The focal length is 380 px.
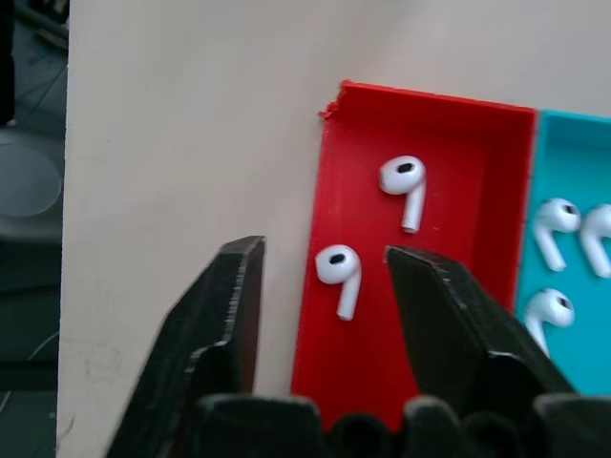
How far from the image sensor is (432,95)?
12.4 centimetres

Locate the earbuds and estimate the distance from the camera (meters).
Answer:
(340, 273), 0.144 meters

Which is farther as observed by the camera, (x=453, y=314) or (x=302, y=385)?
(x=302, y=385)

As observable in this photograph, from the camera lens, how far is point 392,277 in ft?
0.360

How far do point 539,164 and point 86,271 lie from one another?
17.6cm

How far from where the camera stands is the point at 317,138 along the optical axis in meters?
0.148

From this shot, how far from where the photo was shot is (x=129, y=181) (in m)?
0.146

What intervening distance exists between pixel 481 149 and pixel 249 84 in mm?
94

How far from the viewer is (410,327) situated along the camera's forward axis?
9.0cm

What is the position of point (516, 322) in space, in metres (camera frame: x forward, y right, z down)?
(0.066, 0.038, 0.016)

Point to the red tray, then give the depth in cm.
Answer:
[329,173], 14.8 cm

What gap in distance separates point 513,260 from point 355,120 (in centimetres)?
7.7

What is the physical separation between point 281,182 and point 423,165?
0.186 ft

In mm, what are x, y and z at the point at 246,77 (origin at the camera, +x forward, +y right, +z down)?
(146, -21, -60)

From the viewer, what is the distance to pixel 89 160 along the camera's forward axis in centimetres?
14.5

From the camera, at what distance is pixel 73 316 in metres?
0.143

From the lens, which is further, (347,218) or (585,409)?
(347,218)

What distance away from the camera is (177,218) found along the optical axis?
0.145 m
